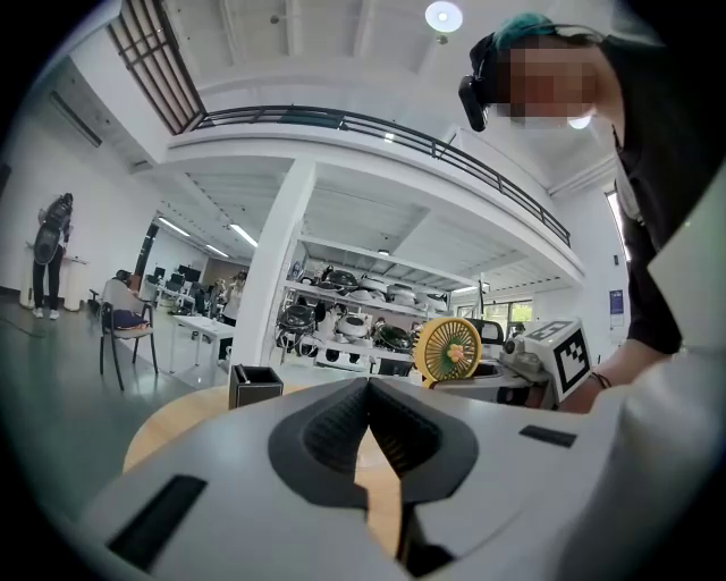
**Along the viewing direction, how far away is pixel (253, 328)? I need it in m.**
1.16 m

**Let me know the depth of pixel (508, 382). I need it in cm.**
14 cm

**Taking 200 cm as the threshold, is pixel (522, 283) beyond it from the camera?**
Yes

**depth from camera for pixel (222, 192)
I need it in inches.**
89 in

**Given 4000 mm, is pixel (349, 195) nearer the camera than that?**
Yes

